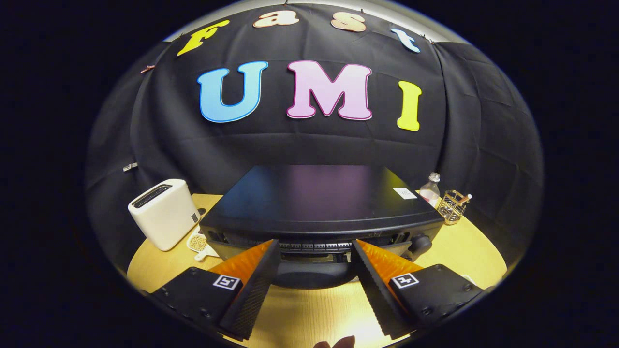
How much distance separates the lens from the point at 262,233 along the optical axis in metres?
0.15

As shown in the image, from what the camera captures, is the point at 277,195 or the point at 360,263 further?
the point at 277,195

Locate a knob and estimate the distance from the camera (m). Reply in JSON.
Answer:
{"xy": [420, 242], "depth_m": 0.153}

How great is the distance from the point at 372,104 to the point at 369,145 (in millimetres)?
216

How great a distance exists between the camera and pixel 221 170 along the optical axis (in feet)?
2.01

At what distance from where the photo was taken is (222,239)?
0.509 ft

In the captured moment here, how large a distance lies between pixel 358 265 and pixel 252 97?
0.67 metres

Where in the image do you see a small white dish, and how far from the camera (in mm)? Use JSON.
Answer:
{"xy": [198, 243], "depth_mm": 288}

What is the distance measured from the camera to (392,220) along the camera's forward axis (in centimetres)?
16.1

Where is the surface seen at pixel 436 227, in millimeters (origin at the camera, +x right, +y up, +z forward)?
(164, -72, 155)

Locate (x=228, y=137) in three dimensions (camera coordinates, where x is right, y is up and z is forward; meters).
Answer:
(-0.352, 0.202, 0.562)

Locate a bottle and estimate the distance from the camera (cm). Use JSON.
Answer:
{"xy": [431, 191], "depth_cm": 32.8}

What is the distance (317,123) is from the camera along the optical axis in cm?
59.2

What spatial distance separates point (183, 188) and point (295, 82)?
22.47 inches

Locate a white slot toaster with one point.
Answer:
[162,212]

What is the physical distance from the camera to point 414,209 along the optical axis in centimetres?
17.9

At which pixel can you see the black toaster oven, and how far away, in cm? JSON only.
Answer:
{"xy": [314, 198], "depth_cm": 21.0}

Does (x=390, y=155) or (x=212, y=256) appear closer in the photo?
(x=212, y=256)

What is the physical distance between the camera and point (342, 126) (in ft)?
2.00

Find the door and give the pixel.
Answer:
[309,278]

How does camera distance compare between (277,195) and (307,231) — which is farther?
(277,195)

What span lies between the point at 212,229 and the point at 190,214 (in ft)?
1.00

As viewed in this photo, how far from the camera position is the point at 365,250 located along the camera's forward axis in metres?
0.12
